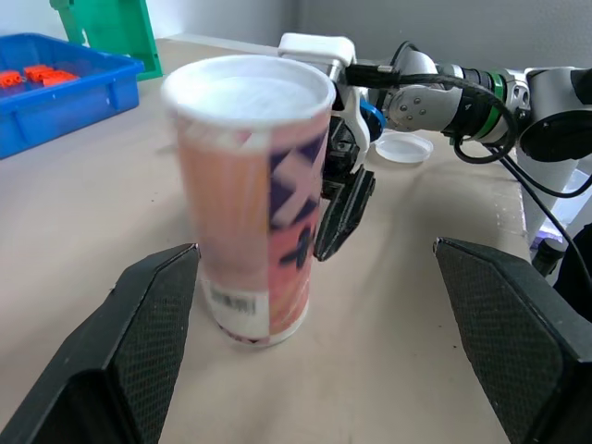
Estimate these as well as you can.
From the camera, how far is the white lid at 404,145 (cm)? The white lid at 404,145 sits about 44.3cm away.
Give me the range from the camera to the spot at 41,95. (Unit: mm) About 380mm from the camera.
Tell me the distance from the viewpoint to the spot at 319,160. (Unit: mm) 155mm.
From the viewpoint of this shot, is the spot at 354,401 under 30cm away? Yes.
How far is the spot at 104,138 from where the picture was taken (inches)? Maybe 16.7in.
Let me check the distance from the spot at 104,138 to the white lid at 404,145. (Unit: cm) It's about 35.7cm.
